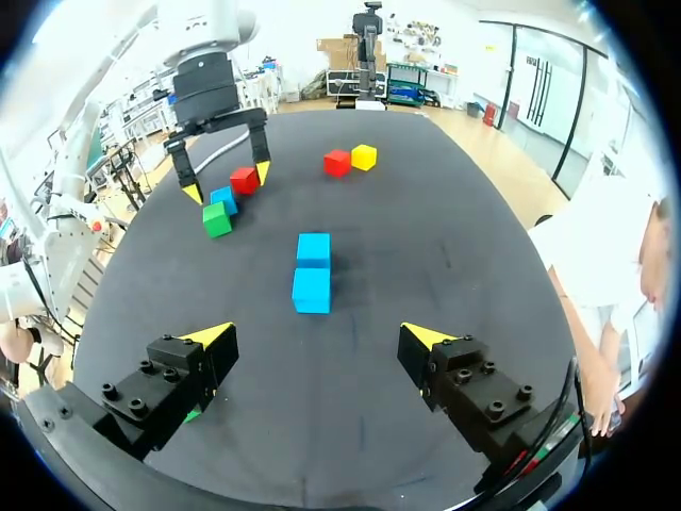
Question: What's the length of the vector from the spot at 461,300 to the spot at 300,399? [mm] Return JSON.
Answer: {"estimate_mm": 176}

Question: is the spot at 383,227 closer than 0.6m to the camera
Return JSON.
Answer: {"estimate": true}

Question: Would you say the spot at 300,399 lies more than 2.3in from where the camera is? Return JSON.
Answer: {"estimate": true}

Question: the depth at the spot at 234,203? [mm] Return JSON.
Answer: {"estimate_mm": 280}

